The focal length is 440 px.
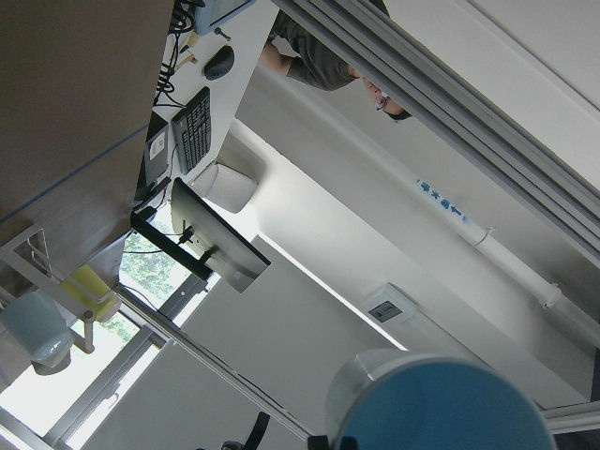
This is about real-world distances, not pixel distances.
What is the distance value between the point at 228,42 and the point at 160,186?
0.445 metres

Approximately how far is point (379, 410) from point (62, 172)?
0.626m

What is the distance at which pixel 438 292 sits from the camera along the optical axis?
253.4 cm

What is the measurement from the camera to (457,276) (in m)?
2.520

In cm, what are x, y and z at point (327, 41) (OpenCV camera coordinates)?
(3.2, -21.6, 50.8)

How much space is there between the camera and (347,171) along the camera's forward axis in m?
2.548

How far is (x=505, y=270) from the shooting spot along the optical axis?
2.599 m

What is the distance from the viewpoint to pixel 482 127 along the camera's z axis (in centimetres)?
48.8

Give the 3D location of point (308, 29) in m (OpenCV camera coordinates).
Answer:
(0.010, -0.232, 0.510)

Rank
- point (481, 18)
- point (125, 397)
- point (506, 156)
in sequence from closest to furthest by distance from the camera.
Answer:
point (506, 156) < point (481, 18) < point (125, 397)

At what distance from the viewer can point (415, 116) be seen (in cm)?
51.5

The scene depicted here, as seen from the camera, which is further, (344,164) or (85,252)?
(344,164)

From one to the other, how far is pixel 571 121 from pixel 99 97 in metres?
2.400

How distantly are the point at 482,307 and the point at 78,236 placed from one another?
88.17 inches

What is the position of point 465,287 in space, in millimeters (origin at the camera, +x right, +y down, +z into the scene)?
(950, 345, 2512)

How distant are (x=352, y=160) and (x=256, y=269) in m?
1.584

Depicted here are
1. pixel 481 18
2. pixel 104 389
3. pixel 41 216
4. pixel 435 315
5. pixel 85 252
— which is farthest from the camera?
pixel 435 315

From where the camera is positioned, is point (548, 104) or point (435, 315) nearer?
point (548, 104)

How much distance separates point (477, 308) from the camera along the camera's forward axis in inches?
97.66

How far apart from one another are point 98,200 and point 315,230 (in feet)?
6.349

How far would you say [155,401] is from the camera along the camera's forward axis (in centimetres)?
233.8

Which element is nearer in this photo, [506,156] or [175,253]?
[506,156]

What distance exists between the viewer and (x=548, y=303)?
2559 mm
